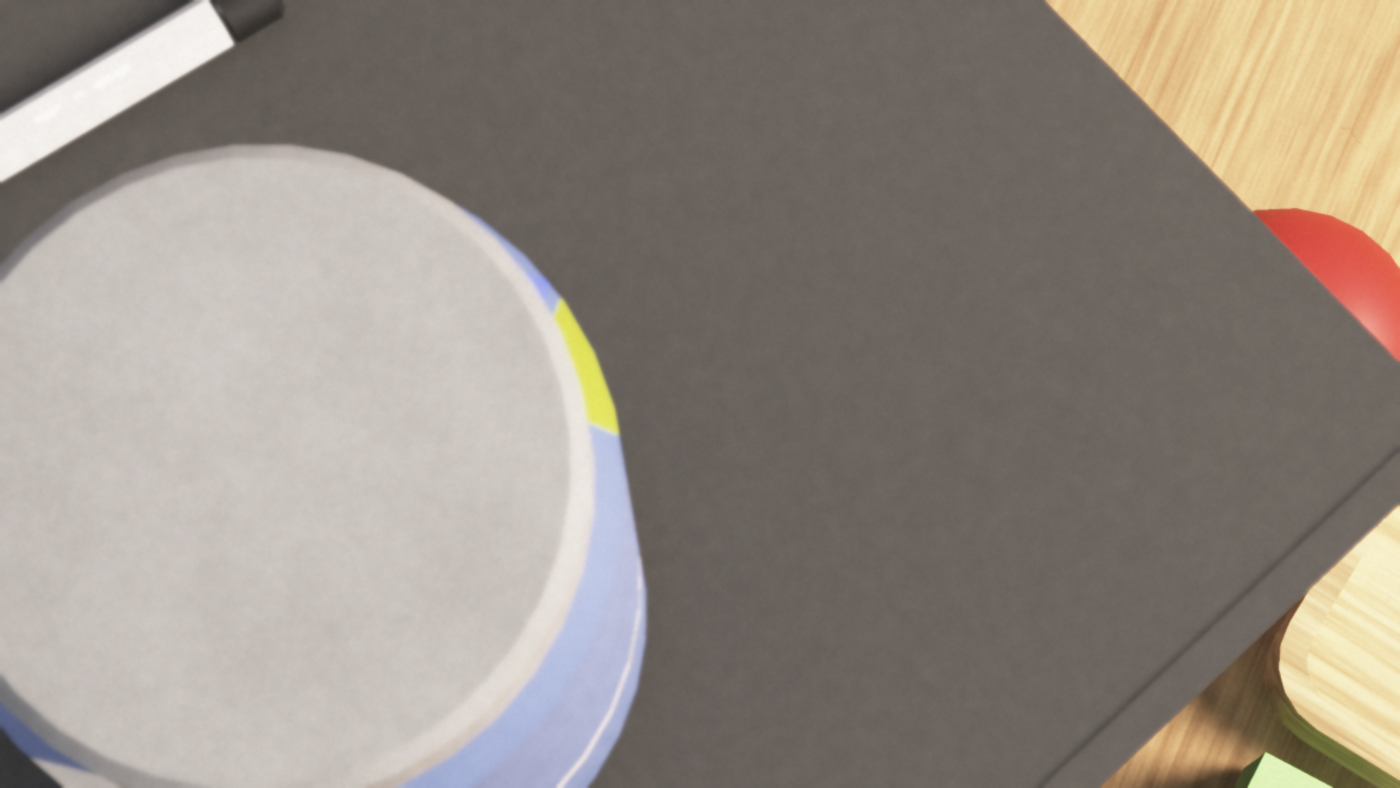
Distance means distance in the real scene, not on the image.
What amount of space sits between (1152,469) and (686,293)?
0.071 metres

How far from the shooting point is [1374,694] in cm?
81.4

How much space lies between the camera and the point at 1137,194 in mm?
529

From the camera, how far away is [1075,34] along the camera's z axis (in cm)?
53.4

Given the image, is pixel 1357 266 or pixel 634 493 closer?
pixel 634 493

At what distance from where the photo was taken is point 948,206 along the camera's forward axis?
529 millimetres

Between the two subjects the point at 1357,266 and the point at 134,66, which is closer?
the point at 134,66

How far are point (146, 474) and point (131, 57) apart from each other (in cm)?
14.3

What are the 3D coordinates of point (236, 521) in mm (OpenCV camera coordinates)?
(-50, 14, 396)

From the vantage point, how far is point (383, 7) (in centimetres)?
53.6

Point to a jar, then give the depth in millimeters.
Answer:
(304, 491), 396 millimeters

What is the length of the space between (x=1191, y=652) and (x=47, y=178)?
0.178 m

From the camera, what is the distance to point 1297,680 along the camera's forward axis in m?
0.795

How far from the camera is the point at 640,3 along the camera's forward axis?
1.758ft

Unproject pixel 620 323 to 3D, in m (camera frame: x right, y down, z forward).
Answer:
(-0.011, -0.010, 0.526)

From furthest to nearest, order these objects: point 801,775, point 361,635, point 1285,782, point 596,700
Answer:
point 1285,782 → point 801,775 → point 596,700 → point 361,635

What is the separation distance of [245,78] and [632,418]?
2.99 inches

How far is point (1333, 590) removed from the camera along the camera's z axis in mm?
798
